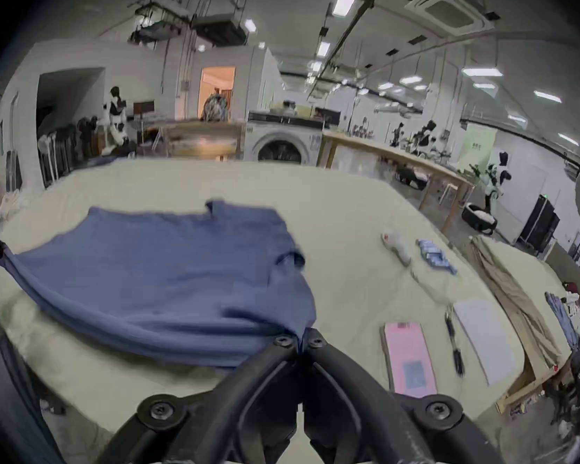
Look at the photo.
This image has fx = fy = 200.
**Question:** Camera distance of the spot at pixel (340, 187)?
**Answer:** 84.8 cm

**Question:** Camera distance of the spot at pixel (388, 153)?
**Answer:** 145.5 cm

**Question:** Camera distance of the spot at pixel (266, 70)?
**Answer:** 515.6 cm

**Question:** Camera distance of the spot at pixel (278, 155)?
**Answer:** 153.1 cm

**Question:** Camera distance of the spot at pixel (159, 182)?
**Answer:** 66.3 cm

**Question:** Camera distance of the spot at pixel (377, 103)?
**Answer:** 632.0 cm

